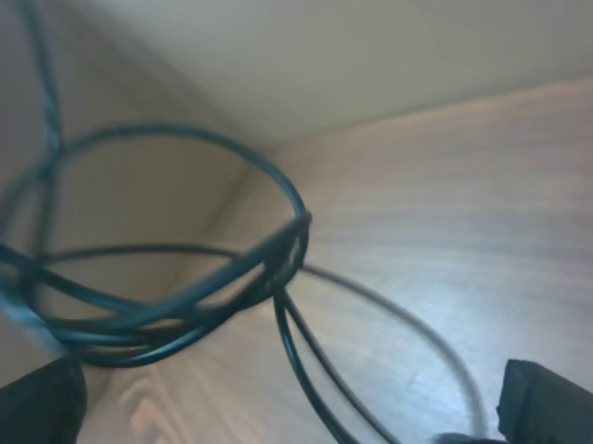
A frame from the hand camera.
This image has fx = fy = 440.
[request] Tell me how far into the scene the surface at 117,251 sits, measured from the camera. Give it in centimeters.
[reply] 96.7
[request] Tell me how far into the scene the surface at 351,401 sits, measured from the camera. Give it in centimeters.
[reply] 45.4
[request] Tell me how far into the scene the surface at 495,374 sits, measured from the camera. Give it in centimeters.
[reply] 36.4
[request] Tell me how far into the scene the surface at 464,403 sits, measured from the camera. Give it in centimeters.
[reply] 36.9
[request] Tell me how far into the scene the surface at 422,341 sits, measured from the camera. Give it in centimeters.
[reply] 43.5
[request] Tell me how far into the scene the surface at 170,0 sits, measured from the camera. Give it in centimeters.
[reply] 76.8
